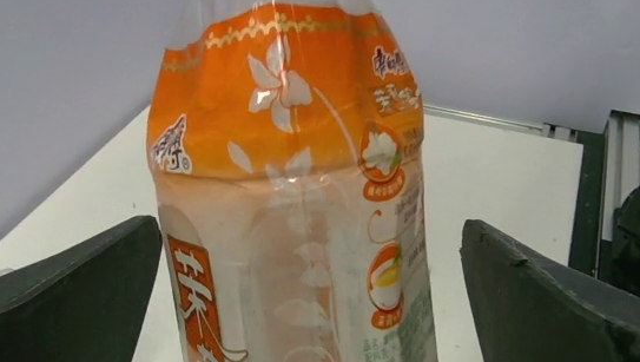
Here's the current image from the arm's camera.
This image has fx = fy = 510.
distance camera the surface at (206, 46)
Round it. Spell it out. nine centimetres
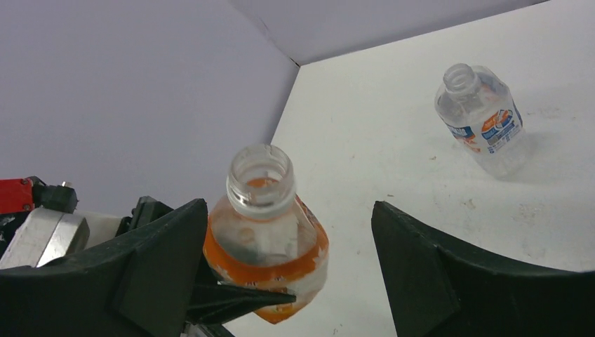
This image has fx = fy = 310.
distance camera the surface at (501, 198)
Round it. Spell it out. forty centimetres
